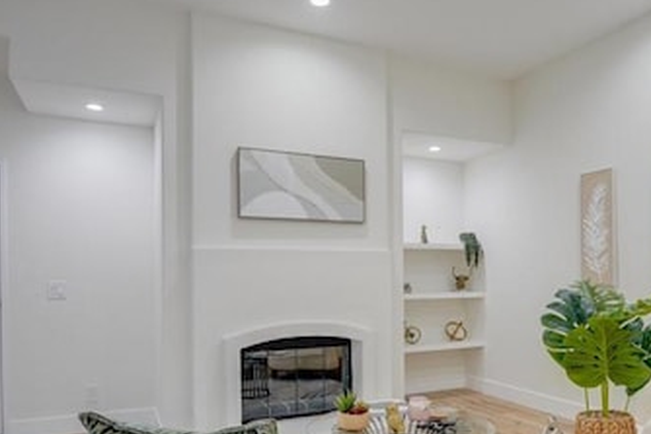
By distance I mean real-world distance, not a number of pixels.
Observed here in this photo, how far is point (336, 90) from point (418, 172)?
170 centimetres

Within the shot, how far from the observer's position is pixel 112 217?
178 inches

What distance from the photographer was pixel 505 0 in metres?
3.71

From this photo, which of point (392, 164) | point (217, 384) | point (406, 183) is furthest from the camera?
point (406, 183)

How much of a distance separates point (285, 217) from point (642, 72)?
2.73 metres

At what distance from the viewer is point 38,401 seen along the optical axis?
4.14 metres

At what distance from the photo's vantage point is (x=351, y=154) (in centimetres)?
422

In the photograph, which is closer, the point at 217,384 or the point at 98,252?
the point at 217,384

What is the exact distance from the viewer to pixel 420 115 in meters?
4.63

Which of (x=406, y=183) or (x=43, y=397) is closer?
(x=43, y=397)

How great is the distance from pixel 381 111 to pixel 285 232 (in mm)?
1242

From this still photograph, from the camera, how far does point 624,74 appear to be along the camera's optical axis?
398 cm

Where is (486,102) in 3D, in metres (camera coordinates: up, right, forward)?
(1.02, 1.47, 4.98)

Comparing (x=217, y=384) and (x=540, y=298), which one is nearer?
(x=217, y=384)

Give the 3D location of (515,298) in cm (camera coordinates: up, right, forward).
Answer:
(-76, 176, 484)

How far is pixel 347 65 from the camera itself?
4303 mm

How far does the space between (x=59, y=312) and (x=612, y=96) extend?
4513 mm

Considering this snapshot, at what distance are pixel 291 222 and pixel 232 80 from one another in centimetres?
106

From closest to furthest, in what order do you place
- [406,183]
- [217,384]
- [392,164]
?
[217,384] < [392,164] < [406,183]

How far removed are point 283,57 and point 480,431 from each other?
9.57 feet

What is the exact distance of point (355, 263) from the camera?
410 cm

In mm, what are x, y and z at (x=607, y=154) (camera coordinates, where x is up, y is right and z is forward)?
(461, 2141, 4058)

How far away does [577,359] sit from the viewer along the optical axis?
154 centimetres
